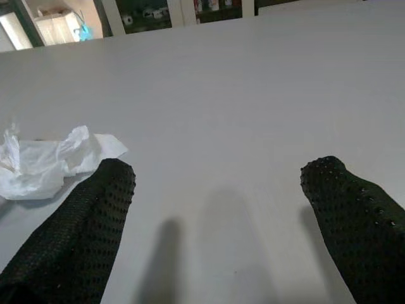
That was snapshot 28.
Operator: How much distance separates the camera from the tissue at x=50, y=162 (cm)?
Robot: 16.3 cm.
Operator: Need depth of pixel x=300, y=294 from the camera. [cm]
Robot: 10.8 cm.
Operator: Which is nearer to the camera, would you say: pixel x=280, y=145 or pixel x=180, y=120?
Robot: Pixel x=280, y=145.
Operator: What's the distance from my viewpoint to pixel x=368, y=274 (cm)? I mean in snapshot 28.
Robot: 6.7 cm.
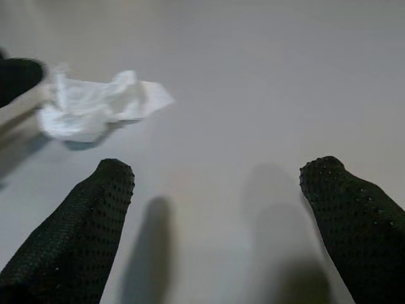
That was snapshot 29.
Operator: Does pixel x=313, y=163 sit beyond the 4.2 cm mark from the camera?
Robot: Yes.
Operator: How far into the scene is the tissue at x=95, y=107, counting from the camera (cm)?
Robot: 15.7 cm.
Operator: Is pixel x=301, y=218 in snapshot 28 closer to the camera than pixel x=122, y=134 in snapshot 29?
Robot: Yes.
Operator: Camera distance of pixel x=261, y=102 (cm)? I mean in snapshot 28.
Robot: 22.6 cm.
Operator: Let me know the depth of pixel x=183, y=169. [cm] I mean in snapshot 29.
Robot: 14.2 cm.
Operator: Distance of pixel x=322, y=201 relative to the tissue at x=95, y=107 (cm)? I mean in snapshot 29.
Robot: 13.4 cm.
